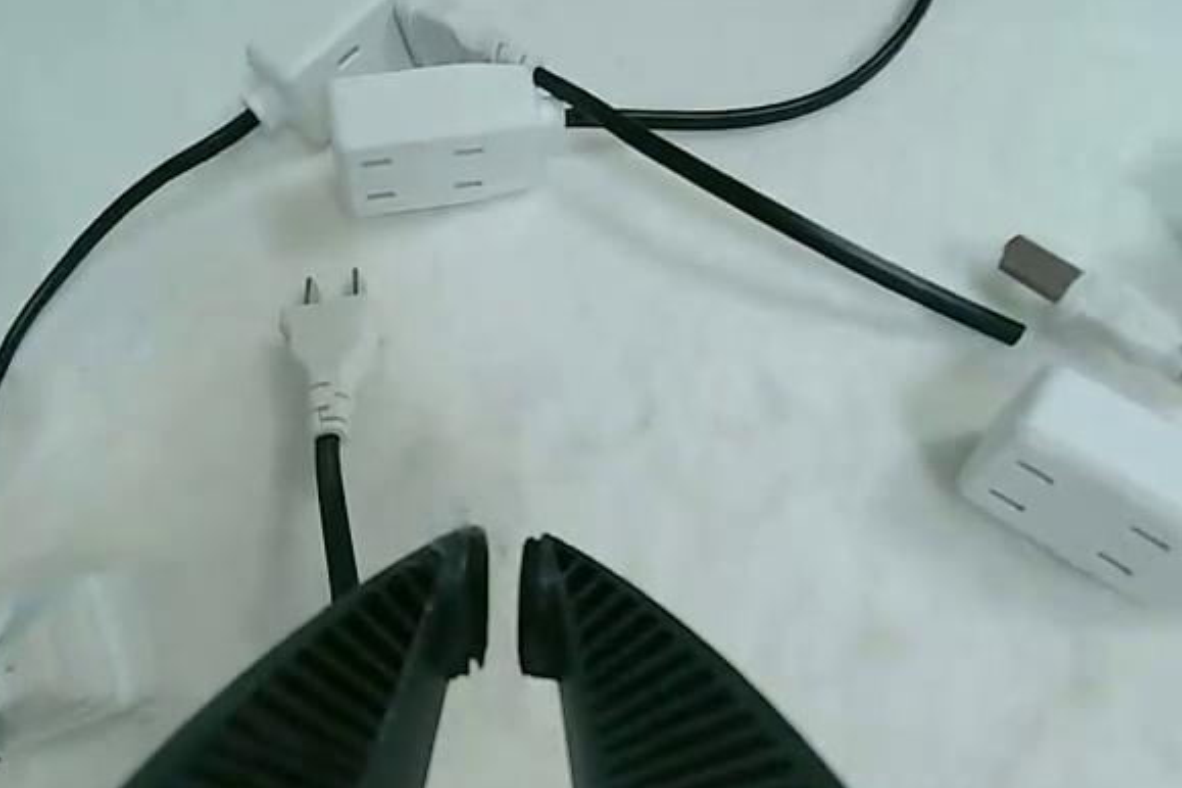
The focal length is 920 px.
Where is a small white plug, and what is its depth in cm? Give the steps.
Pixel: (329, 333)
Opposite edges: (303, 364), (378, 344)
Span in pixels = √((378 − 303)² + (364 − 344)²) = 78 px
Physical span ≈ 1.8 cm
Depth = focal length × physical span / span in pixels = 920 × 1.8 / 78 = 21.2 cm
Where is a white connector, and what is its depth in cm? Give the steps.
Pixel: (1076, 466)
Opposite edges: (1059, 555), (1145, 406)
Span in pixels = √((1145 − 1059)² + (555 − 406)²) = 172 px
Physical span ≈ 3.3 cm
Depth = focal length × physical span / span in pixels = 920 × 3.3 / 172 = 17.7 cm
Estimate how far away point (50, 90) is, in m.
0.255
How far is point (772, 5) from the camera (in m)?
0.240
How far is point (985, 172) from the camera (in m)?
0.217
